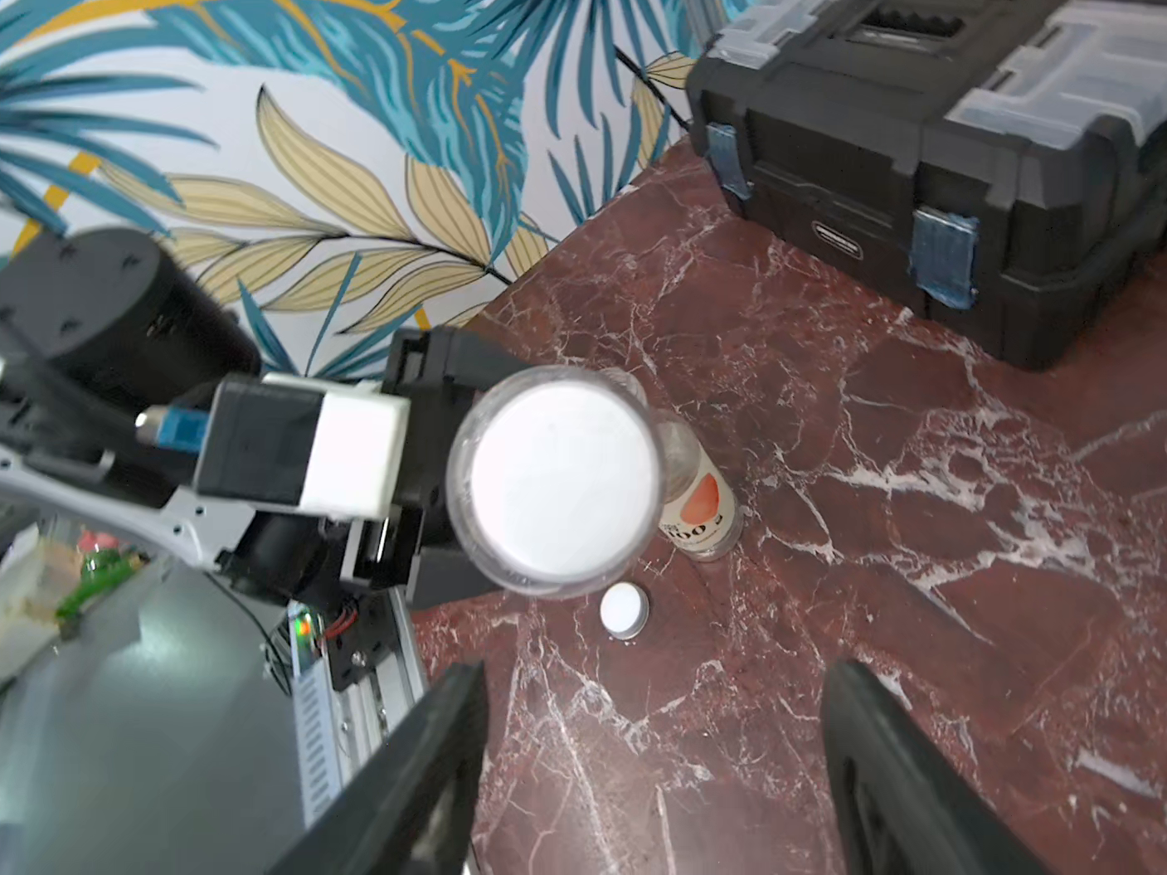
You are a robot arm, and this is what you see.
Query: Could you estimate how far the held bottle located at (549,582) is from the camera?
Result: It's roughly 11.3 cm from the lens.
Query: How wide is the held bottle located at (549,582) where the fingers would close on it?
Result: Something like 4.4 cm.
